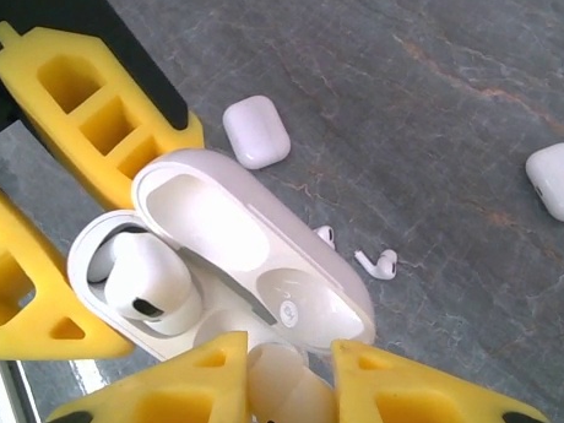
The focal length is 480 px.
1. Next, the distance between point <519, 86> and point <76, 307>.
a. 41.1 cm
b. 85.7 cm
a
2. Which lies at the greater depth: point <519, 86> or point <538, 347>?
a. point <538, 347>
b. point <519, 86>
b
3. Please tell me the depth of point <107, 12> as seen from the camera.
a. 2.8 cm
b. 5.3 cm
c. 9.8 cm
c
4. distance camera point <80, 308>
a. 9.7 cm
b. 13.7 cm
a
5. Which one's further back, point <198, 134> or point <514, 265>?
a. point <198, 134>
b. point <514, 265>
b
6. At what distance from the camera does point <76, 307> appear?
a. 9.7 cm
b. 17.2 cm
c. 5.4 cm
a
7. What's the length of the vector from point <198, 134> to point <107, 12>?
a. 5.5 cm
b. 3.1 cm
b
